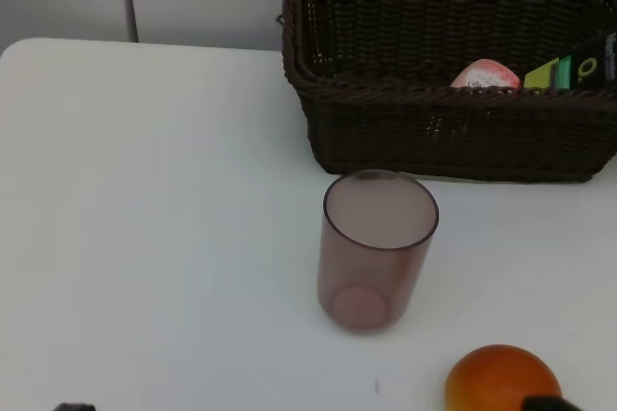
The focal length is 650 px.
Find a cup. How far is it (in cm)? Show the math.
Location: (381, 219)
Edges: (372, 331), (383, 171)
Apparent size = √((383 − 372)² + (331 − 171)²) = 160 px
True size ≈ 10.9 cm
Depth = focal length × true size / apparent size = 650 × 10.9 / 160 = 44.3 cm
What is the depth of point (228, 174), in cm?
55.9
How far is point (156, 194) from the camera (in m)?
0.539
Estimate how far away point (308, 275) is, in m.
0.491
